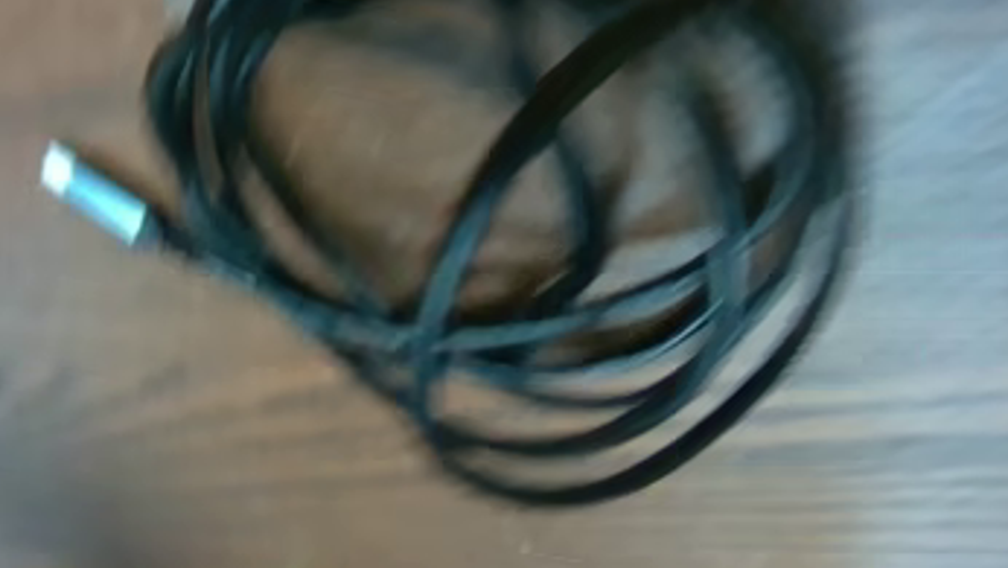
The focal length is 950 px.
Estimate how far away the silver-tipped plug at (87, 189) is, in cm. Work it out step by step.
True span: about 3.2 cm
Opposite edges: (44, 158), (152, 237)
Apparent span = sqrt((152 - 44)^2 + (237 - 158)^2) = 134 px
Distance = focal length * true span / apparent span = 950 * 3.2 / 134 = 22.7 cm
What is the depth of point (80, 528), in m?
0.388
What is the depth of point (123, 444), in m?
0.326
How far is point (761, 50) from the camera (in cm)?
15.9
